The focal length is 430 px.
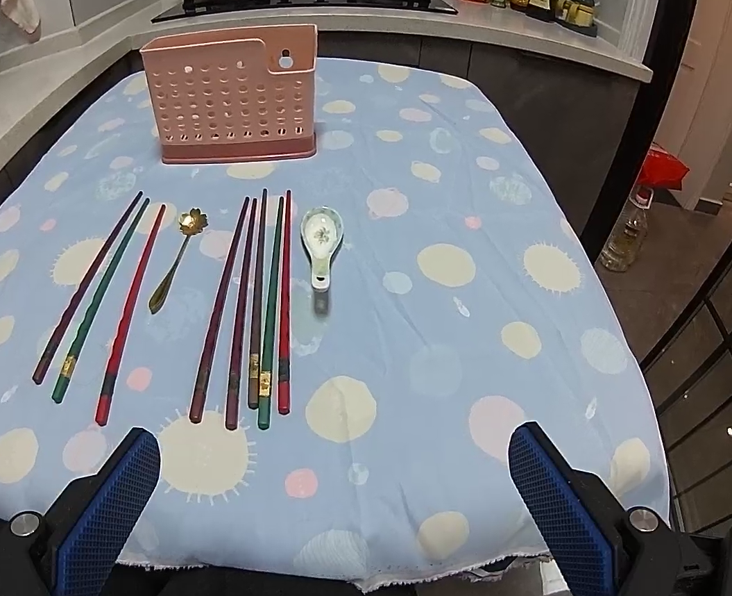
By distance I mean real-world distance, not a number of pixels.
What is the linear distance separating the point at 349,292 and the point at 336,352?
0.189 feet

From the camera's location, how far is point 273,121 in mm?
436

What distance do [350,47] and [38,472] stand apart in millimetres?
965

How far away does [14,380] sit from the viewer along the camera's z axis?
0.254 metres

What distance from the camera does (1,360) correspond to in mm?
263

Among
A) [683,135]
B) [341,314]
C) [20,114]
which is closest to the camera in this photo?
[341,314]

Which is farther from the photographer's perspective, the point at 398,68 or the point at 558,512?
the point at 398,68

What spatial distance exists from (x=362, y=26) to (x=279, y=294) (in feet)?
2.515

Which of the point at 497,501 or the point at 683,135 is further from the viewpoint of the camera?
the point at 683,135

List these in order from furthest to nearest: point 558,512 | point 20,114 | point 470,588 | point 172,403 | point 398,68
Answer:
point 470,588
point 398,68
point 20,114
point 172,403
point 558,512

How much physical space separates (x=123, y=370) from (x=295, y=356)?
0.425 ft

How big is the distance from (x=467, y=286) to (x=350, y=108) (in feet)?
1.156

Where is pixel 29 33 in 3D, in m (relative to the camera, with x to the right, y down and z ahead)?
(-0.809, -0.669, 0.659)

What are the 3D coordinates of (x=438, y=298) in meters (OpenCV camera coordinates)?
(0.058, 0.000, 0.343)

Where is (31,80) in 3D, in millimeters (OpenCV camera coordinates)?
(-672, -459, 596)

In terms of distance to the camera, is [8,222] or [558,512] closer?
[558,512]

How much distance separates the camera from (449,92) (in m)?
0.643

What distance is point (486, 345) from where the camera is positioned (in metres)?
0.317

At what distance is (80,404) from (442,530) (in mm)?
260

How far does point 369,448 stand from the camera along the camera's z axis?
0.838 feet

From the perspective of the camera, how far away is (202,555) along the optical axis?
0.208m

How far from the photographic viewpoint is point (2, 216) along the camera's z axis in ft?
1.243

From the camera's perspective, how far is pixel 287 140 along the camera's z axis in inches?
18.01
